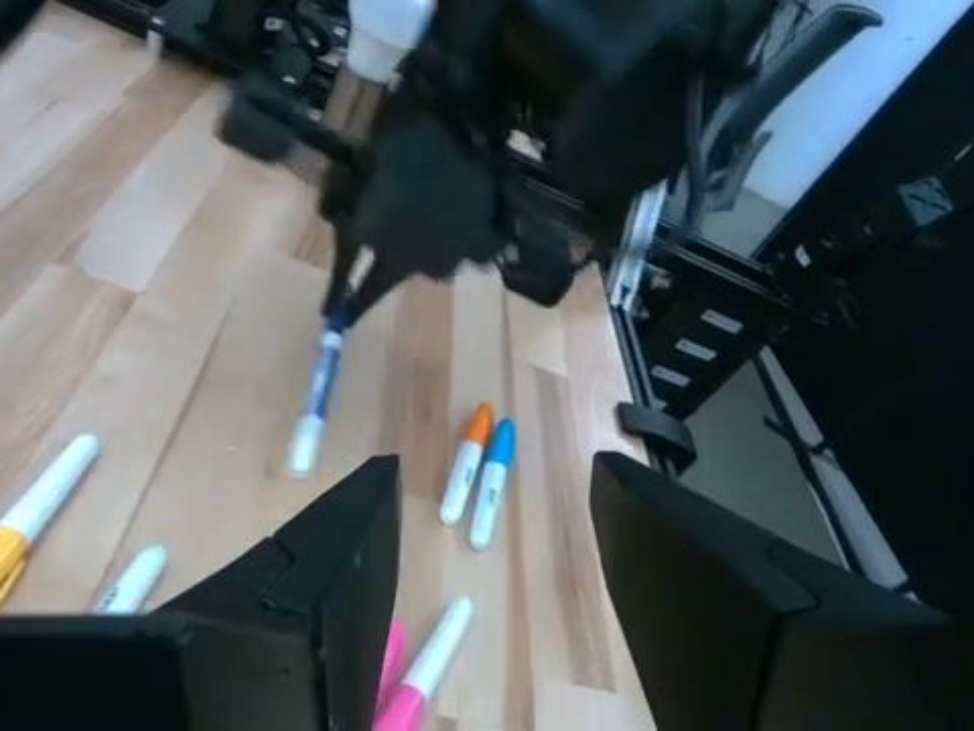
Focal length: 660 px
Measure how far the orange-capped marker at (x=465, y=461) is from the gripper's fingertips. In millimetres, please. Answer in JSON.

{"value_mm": 238}

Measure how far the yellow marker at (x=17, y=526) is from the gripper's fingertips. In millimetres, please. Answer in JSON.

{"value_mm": 199}

